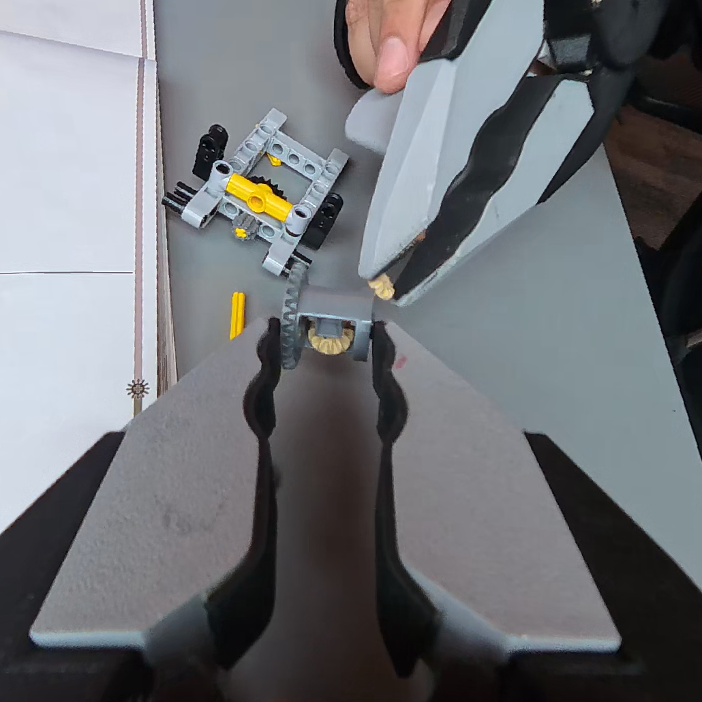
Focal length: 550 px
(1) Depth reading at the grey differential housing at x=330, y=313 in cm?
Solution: 14.0
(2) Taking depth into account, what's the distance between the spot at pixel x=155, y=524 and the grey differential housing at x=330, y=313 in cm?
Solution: 7.6
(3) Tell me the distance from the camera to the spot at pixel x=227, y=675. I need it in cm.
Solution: 13.6
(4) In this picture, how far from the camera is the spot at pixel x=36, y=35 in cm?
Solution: 23.4
